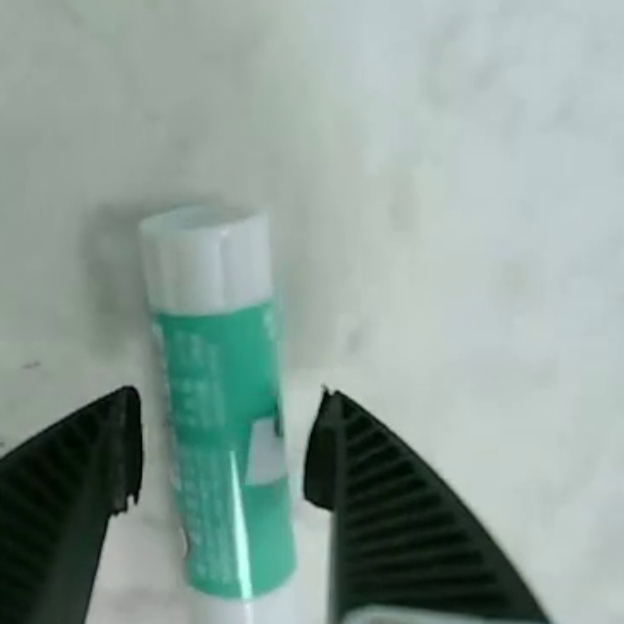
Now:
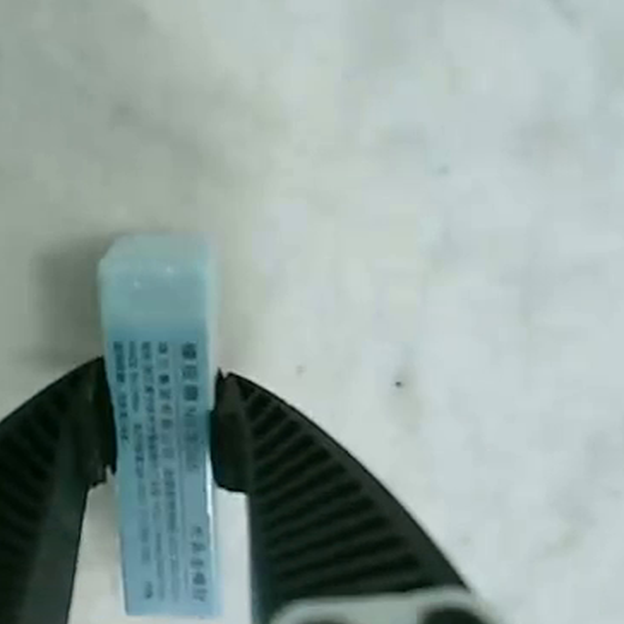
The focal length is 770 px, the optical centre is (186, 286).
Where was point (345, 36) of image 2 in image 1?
[571, 495]
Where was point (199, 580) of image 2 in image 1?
out of view
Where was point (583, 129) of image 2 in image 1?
out of view
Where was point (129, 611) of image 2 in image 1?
out of view
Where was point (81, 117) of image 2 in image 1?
hidden
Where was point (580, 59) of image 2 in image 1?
out of view
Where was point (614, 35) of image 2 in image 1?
out of view
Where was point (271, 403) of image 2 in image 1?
on the gripper
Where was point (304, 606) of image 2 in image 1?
on the gripper
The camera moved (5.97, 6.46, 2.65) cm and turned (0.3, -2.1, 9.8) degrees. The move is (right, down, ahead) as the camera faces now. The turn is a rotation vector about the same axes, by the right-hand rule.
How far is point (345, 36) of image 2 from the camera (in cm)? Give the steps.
Same point in image 1: (571, 495)
Lens distortion: small
Without the rotation = (571, 495) rotated by (-0.3, 2.1, -9.8) degrees = (639, 431)
Parallax in y = 431 − 36 = 395 px
Pixels from centre = 431 − 286 = 145 px
Depth = (focal length × move down − pixels from centre × move ahead) ÷ parallax = (770 × 6.46 − 145 × 2.65) ÷ 395 = (4974.2 − 384.25) ÷ 395 = 4589.95 ÷ 395 = 11.6 cm
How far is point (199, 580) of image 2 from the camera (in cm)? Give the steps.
Same point in image 1: out of view, so can't triangulate
Estimated depth ≈ 12.8 cm
